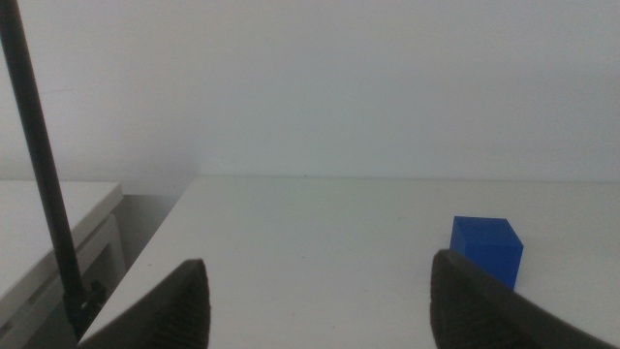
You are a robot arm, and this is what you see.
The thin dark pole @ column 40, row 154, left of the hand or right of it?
The thin dark pole @ column 40, row 154? left.

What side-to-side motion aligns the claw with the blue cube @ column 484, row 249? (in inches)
Best guess: 5.9 in right.

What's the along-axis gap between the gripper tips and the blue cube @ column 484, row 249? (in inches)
Approximately 9.2 in.

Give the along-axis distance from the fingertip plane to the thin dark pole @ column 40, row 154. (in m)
Roughly 0.316 m ahead of the tips.

